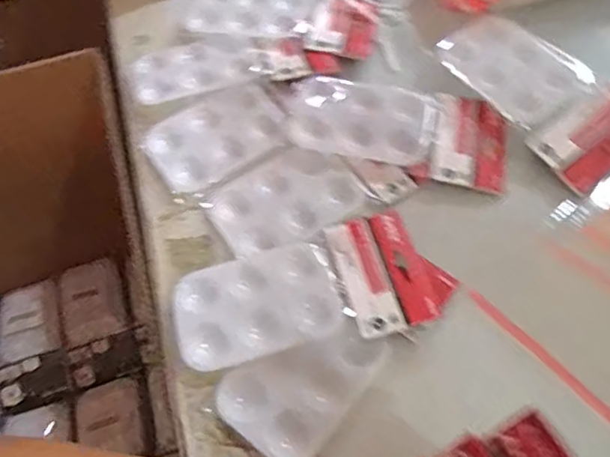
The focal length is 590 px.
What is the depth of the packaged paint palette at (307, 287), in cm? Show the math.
Opposite edges: (175, 329), (430, 268)
Actual size ~ 20.5 cm
Size in the image = sqrt((430 - 175)**2 + (329 - 268)**2) = 262 px
Depth = focal length * actual size / size in the image = 590 * 20.5 / 262 = 46.2 cm
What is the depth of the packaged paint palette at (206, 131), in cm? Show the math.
Opposite edges: (157, 171), (275, 103)
Actual size ~ 12.5 cm
Size in the image = sqrt((275 - 157)**2 + (171 - 103)**2) = 136 px
Depth = focal length * actual size / size in the image = 590 * 12.5 / 136 = 54.2 cm
